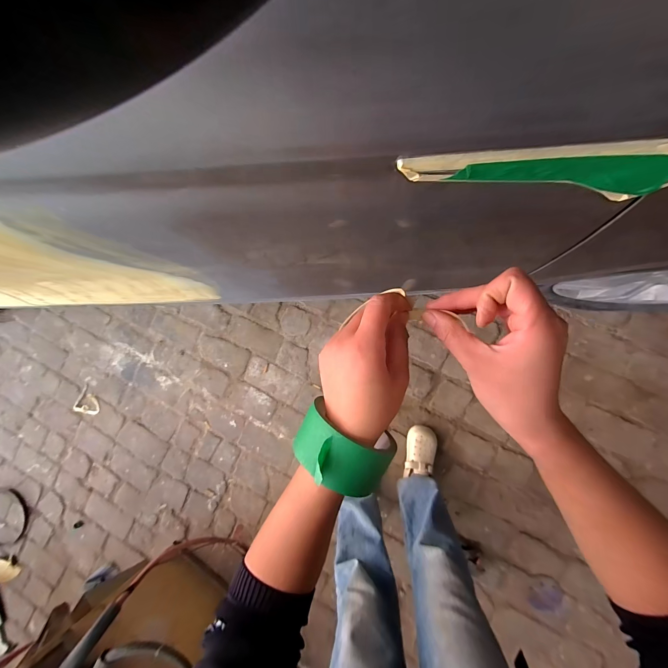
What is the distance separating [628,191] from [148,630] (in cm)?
148.8

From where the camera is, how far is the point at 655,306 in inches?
36.61

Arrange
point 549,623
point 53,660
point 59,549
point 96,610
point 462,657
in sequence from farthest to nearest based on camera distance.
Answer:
point 59,549 → point 549,623 → point 96,610 → point 53,660 → point 462,657

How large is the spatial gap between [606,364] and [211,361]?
1.499 meters

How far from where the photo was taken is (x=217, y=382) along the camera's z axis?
1309mm

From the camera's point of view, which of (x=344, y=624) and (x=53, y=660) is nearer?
(x=344, y=624)

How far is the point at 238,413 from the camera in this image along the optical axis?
1280 mm

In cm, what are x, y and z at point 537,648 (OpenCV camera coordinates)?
(71.1, 110.0, 106.6)

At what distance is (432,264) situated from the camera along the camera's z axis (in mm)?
1290

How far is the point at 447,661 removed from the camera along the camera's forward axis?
523 mm

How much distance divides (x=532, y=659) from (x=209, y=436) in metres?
1.431

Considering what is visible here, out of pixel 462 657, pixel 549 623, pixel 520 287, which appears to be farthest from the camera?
pixel 549 623

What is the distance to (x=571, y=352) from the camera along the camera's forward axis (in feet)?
3.463

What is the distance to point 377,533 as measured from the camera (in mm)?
889

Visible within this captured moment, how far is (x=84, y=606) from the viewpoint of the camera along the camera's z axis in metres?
0.970

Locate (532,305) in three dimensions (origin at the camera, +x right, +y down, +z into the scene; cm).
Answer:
(13.4, -1.9, 20.5)

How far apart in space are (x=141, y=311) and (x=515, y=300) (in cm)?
154.4

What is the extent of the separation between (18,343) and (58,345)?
0.235 m

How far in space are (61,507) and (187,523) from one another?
0.636 m

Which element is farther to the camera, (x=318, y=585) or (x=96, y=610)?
(x=318, y=585)

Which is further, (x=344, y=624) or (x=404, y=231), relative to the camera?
(x=404, y=231)

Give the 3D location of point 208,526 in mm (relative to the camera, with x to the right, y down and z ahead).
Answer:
(-520, 796, 1258)

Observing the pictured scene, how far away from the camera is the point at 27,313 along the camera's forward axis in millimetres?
1485
